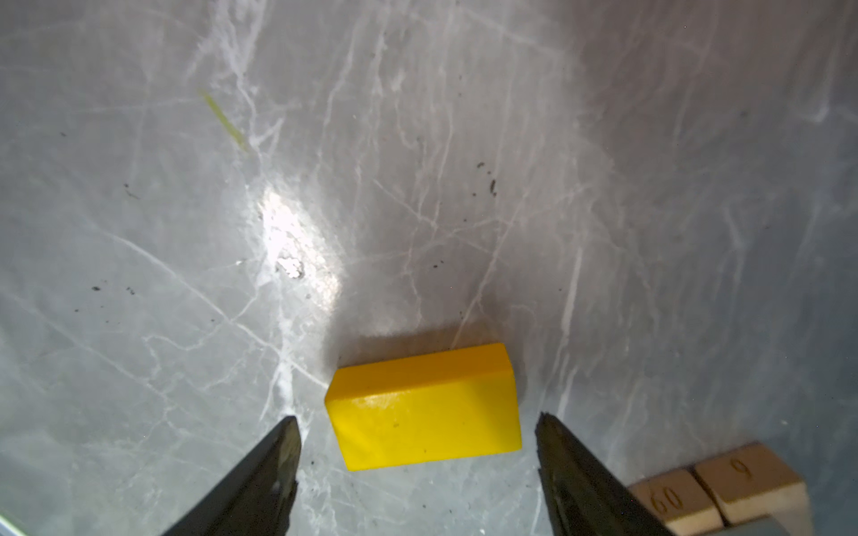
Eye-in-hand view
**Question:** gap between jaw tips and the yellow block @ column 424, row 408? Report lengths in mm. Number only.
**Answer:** 7

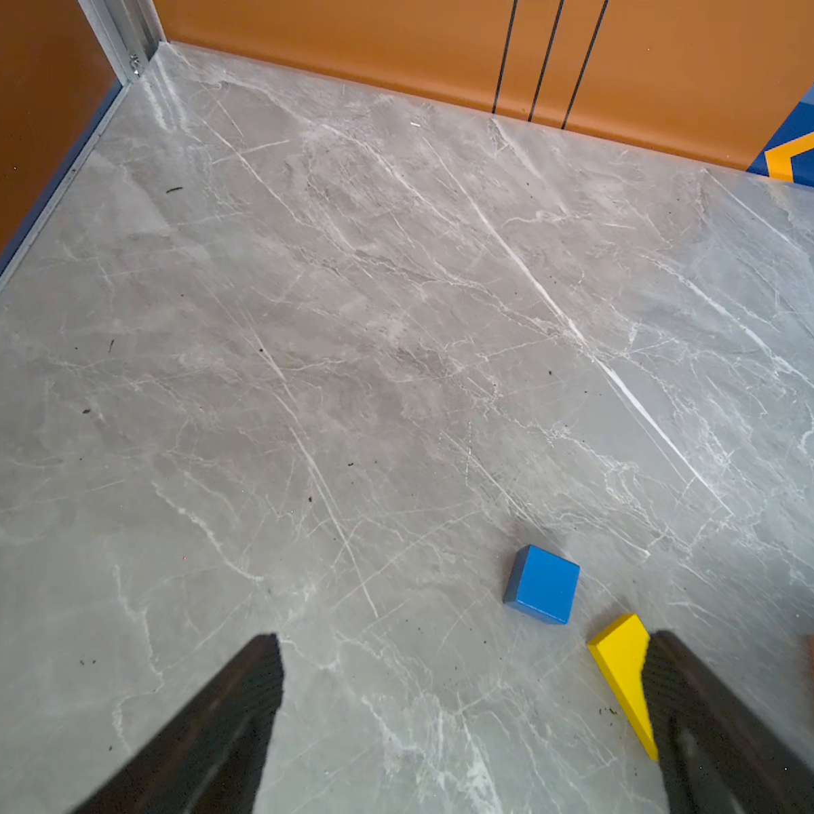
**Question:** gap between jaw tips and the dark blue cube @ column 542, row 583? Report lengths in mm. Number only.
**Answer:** 160

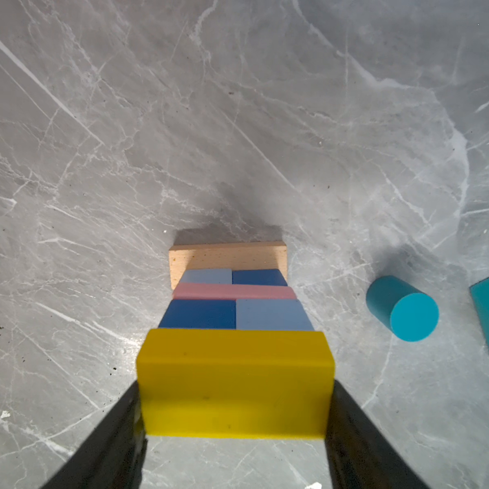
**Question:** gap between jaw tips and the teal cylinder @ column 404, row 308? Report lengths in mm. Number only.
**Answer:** 124

